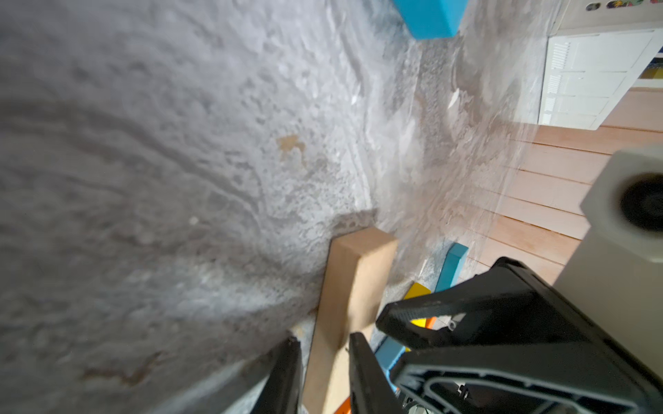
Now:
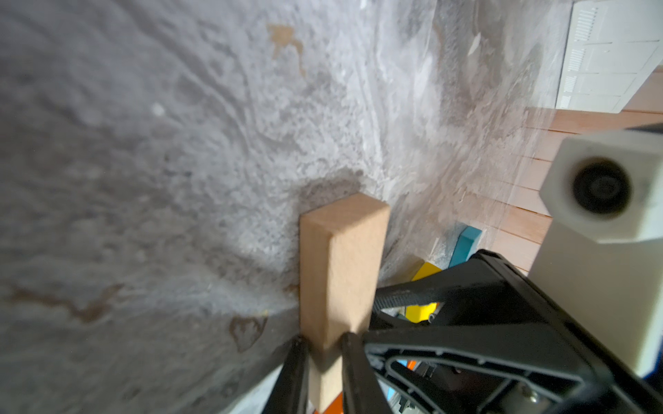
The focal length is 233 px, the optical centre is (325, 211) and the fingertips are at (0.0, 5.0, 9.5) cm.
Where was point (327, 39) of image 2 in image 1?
[324, 134]
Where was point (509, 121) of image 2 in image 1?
[492, 147]
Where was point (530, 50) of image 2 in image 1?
[508, 86]
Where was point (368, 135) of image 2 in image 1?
[359, 194]
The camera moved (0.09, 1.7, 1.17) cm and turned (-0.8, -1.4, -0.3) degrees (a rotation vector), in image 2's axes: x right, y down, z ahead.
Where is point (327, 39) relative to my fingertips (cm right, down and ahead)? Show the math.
Match in image 1: (324, 134)
Lens distortion: small
Without the rotation = (324, 134) rotated by (0.8, 1.4, 0.3) degrees = (330, 130)
Disparity in y = 130 − 39 = 91 px
Pixels from centre = 130 − 211 = -81 px
Depth = (focal length × move down − pixels from centre × move ahead) / disparity = (233 × 1.7 − (-81) × 1.17) / 91 = (396.1 − (-94.77)) / 91 = 490.87 / 91 = 5.4 cm
Right of the camera ≈ 0.0 cm
Down from the camera ≈ -3.8 cm
Offset = (right, down, depth) − fingertips = (0.0, -3.8, 5.4) − (0.0, 5.0, 9.5) = (0.0, -8.8, -4.1) cm
Is that point where the fingertips would close? no
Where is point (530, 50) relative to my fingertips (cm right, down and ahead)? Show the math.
Match in image 1: (508, 86)
Lens distortion: small
Without the rotation = (508, 86) rotated by (0.8, 1.4, 0.3) degrees = (520, 80)
Disparity in y = 80 − 50 = 30 px
Pixels from centre = 80 − 211 = -131 px
Depth = (focal length × move down − pixels from centre × move ahead) / disparity = (233 × 1.7 − (-131) × 1.17) / 30 = (396.1 − (-153.27)) / 30 = 549.37 / 30 = 18.3 cm
Right of the camera ≈ 16.2 cm
Down from the camera ≈ -12.0 cm
Offset = (right, down, depth) − fingertips = (16.2, -12.0, 18.3) − (0.0, 5.0, 9.5) = (16.2, -17.0, 8.8) cm
Is that point where the fingertips would close? no
